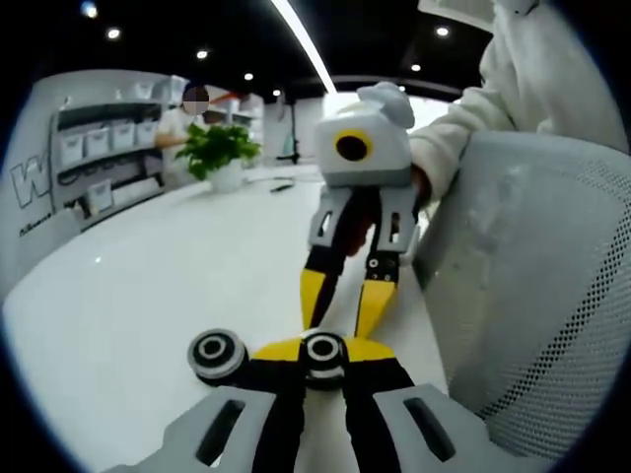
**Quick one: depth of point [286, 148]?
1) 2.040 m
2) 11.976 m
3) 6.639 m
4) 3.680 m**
1) 2.040 m

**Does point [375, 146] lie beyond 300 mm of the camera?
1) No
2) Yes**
1) No

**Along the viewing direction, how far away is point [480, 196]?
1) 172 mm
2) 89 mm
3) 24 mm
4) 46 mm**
1) 172 mm

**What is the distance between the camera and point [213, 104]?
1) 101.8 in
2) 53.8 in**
1) 101.8 in

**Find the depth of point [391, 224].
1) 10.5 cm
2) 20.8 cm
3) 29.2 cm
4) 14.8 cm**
4) 14.8 cm

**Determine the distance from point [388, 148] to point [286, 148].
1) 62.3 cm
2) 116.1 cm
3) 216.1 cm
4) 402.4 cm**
3) 216.1 cm

